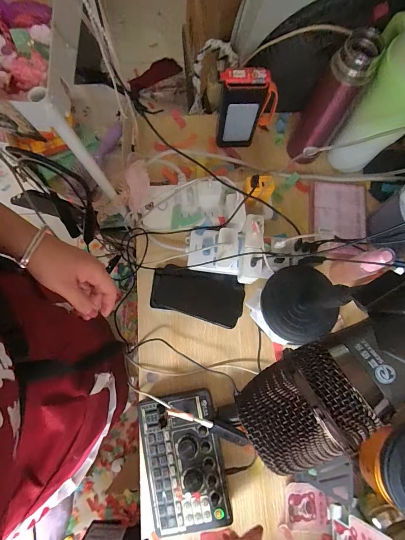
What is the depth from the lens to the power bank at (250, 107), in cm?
52.8
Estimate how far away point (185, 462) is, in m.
0.437
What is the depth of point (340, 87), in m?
0.459
